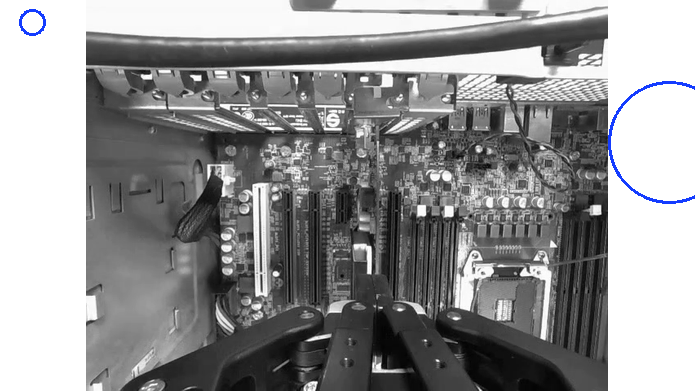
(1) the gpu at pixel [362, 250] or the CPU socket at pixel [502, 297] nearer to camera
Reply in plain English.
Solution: The gpu sits closer.
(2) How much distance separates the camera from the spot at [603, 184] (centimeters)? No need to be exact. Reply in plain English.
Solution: It's 26cm away.
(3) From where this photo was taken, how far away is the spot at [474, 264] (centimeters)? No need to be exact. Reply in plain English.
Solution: That's 26cm.
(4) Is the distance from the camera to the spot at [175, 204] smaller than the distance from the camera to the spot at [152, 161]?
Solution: No
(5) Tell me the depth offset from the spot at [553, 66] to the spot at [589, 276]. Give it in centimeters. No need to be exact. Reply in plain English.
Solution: It's 17cm farther away.
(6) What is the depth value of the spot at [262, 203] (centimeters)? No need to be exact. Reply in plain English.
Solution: Around 24cm.
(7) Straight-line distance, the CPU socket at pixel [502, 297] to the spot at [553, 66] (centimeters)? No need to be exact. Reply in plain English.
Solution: Best guess: 21cm.
